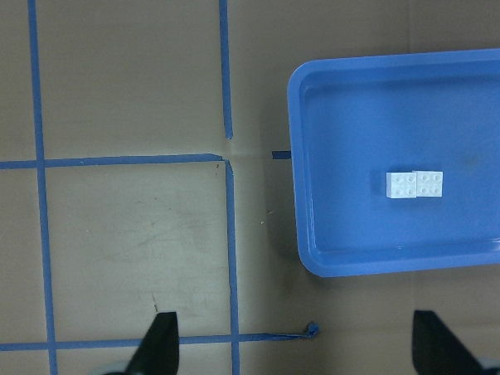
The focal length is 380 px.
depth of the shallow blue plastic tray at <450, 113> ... 502 mm.
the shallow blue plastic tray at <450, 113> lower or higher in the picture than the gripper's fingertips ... Higher.
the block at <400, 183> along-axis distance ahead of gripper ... 330 mm.
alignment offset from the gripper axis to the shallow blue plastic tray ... 224 mm to the right and 102 mm up.
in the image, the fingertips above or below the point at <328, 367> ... Above.
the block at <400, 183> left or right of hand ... Right.
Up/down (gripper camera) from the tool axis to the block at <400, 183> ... Up.
